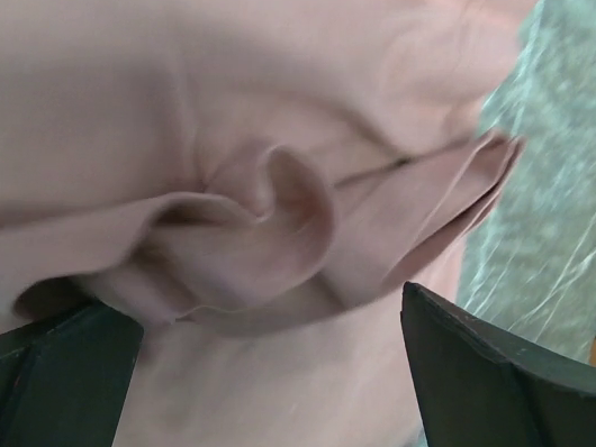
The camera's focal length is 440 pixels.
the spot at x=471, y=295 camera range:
0.283 m
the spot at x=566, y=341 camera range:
0.384 m
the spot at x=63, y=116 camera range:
0.123 m
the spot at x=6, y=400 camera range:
0.075 m
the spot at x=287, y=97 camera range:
0.152 m
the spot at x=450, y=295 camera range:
0.265 m
